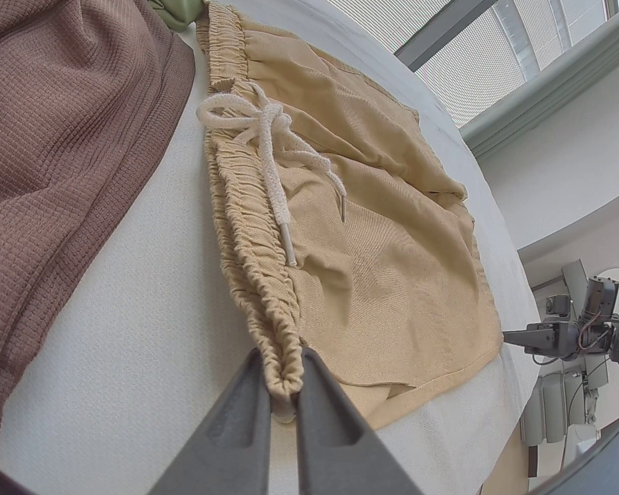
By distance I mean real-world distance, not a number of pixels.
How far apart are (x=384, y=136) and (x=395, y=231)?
9.1 cm

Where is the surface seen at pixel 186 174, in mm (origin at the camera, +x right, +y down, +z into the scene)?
(-69, -40, 129)

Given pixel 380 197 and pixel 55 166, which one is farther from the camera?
pixel 380 197

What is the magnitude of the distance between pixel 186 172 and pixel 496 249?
0.71 metres

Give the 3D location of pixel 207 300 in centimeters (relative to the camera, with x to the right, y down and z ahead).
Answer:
(-4.7, 2.6, 11.4)

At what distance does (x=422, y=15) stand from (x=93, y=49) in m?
1.59

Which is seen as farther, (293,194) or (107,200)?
(293,194)

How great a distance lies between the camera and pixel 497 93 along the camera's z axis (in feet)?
4.46

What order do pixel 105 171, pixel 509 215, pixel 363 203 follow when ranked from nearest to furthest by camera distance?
pixel 105 171 < pixel 363 203 < pixel 509 215

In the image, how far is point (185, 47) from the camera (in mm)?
153

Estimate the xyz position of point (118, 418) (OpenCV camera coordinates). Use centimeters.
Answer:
(-6.9, 6.8, 7.1)

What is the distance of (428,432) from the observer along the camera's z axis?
0.19 meters

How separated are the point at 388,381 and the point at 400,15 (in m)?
1.56

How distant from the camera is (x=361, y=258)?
0.618ft

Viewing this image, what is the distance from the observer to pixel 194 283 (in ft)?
0.37

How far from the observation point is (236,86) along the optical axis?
0.13 metres

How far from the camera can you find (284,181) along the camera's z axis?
0.14 metres

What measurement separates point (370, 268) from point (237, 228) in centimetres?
12.2

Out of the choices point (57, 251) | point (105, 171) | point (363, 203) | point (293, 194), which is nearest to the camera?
point (57, 251)

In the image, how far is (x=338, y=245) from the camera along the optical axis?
156 millimetres

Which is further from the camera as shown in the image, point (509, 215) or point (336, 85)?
point (509, 215)

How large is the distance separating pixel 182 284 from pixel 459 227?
0.34 m

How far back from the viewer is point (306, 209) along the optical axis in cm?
13.9
